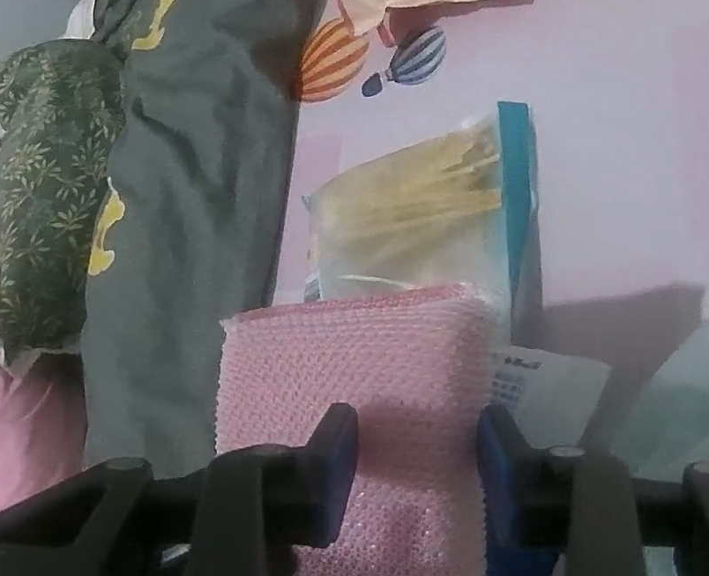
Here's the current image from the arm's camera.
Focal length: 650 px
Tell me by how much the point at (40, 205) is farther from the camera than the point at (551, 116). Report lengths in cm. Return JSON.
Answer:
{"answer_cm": 27.1}
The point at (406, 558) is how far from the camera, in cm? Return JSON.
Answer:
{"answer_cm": 13.6}
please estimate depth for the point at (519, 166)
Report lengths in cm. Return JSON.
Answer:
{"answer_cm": 28.4}
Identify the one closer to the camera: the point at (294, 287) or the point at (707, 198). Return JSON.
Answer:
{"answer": "point at (707, 198)"}
